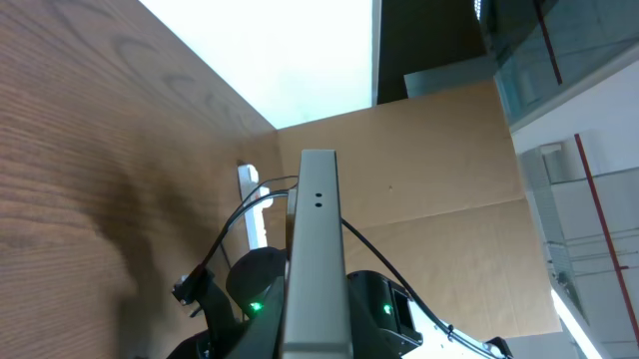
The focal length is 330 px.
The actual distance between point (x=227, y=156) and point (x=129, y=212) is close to 33.9 cm.
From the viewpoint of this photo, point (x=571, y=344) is 269.3 cm away.
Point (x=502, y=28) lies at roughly 292.6 cm from the camera.
